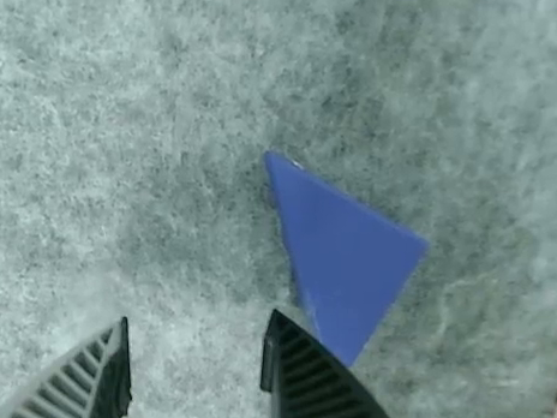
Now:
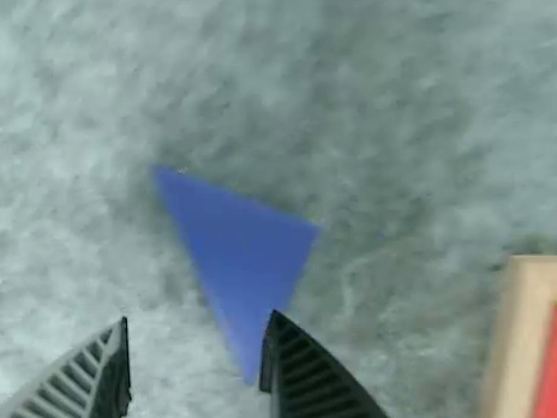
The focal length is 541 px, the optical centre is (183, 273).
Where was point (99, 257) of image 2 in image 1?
[192, 241]
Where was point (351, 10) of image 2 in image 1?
[491, 27]
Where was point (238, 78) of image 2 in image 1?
[367, 78]
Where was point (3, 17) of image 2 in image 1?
out of view
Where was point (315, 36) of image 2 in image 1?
[451, 47]
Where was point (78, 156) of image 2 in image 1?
[190, 134]
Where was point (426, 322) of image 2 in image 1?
[509, 353]
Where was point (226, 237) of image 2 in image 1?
[331, 238]
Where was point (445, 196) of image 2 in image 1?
[551, 228]
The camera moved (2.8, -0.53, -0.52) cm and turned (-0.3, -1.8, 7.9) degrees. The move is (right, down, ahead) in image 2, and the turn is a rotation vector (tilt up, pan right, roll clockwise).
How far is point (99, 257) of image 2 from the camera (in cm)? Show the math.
Match in image 1: (192, 241)
Lens distortion: small
With the camera's turn undone = (192, 241) rotated by (0.3, 1.8, -7.9) degrees = (204, 236)
Disparity in x = 204 − 99 = 105 px
Pixels from centre = 204 − 183 = 21 px
Depth = (focal length × move right − pixels from centre × move ahead) ÷ disparity = (541 × 2.8 − 21 × (-0.52)) ÷ 105 = (1514.8 − (-10.92)) ÷ 105 = 1525.72 ÷ 105 = 14.5 cm
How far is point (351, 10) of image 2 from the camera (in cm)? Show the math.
Match in image 1: (491, 27)
Lens distortion: small
With the camera's turn undone = (491, 27) rotated by (0.3, 1.8, -7.9) degrees = (477, -23)
Disparity in x = 477 − 351 = 126 px
Pixels from centre = 477 − 183 = 294 px
Depth = (focal length × move right − pixels from centre × move ahead) ÷ disparity = (541 × 2.8 − 294 × (-0.52)) ÷ 126 = (1514.8 − (-152.88)) ÷ 126 = 1667.68 ÷ 126 = 13.2 cm
